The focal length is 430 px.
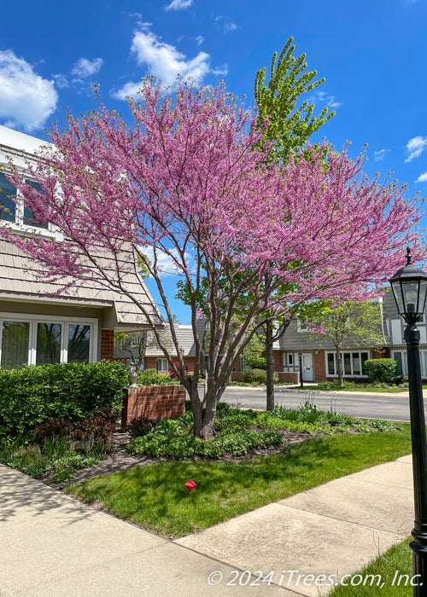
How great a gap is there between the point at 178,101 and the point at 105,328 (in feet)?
17.9

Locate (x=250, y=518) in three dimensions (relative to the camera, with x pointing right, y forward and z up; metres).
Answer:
(0.42, 4.86, -2.48)

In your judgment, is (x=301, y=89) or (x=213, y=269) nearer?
(x=213, y=269)

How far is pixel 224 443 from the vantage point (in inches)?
298

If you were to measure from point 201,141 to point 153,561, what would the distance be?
614 cm

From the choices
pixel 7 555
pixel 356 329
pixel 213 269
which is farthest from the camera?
pixel 356 329

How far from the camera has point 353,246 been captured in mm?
7816

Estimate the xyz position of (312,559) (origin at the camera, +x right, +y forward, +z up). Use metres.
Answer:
(0.89, 3.87, -2.34)

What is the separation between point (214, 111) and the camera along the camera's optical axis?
7684 millimetres

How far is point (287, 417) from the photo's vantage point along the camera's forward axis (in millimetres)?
11250

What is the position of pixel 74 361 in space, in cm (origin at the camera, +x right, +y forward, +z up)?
(-324, 1005, -146)

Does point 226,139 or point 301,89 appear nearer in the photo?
point 226,139

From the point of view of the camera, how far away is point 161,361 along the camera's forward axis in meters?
42.0

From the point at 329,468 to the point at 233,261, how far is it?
12.5 feet

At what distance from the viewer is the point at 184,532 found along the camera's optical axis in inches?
173

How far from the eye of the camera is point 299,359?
38531mm

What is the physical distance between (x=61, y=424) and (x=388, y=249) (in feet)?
23.0

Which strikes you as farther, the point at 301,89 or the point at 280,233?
the point at 301,89

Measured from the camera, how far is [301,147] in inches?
440

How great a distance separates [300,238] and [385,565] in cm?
481

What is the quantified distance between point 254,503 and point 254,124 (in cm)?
644

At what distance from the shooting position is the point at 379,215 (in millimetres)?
8258

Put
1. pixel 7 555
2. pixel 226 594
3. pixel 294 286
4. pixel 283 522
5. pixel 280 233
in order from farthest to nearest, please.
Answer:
pixel 294 286 > pixel 280 233 > pixel 283 522 > pixel 7 555 > pixel 226 594
